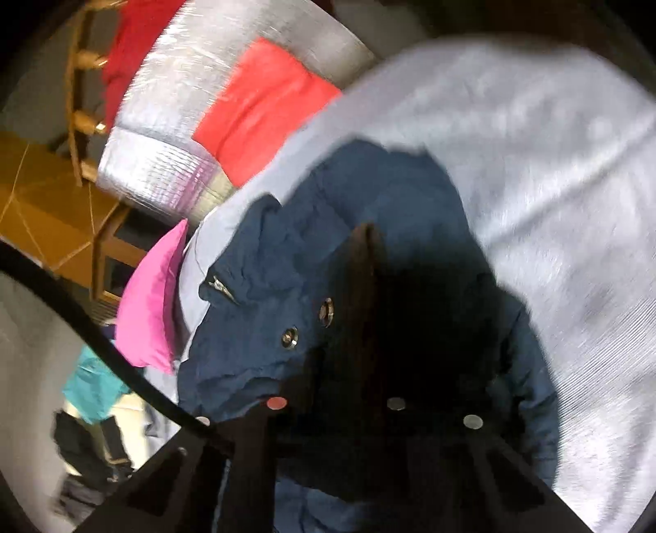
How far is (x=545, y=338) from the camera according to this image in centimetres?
9.0

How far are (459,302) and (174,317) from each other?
2.200 ft

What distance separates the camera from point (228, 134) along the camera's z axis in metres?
0.578

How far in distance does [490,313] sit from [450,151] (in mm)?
144

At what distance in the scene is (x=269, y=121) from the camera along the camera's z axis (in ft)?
1.707

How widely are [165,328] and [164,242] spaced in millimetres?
224

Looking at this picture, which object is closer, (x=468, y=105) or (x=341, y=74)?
(x=468, y=105)

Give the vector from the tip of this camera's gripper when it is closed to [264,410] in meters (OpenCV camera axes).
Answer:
(-0.024, 0.005, -0.053)

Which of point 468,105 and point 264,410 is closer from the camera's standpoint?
point 264,410

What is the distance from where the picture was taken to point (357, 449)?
0.216ft

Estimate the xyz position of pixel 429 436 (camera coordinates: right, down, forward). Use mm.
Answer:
(30, 45, 63)

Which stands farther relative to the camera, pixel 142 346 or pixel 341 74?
pixel 341 74

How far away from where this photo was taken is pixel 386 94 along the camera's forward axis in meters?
0.279

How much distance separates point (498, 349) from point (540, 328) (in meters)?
0.035

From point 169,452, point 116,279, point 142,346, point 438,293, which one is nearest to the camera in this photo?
point 169,452

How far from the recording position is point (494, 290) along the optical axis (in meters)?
0.093

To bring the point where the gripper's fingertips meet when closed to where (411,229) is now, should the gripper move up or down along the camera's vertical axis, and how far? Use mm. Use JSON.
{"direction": "up", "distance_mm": 66}

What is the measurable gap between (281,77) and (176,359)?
0.762m

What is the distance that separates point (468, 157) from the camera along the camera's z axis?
0.150m

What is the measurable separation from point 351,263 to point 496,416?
0.101m

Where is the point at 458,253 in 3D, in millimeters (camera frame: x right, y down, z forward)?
(57, -16, 102)

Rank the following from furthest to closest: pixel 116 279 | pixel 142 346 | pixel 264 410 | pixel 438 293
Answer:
pixel 116 279, pixel 142 346, pixel 438 293, pixel 264 410

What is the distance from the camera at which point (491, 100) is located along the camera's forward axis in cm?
14.4

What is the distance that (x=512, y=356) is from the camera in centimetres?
8.5

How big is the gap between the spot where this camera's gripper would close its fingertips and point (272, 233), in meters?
0.177

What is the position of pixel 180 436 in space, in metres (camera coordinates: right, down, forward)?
(-0.049, 0.048, 0.060)

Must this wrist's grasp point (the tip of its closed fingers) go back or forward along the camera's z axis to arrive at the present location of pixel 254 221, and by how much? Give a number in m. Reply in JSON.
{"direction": "forward", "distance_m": 0.164}
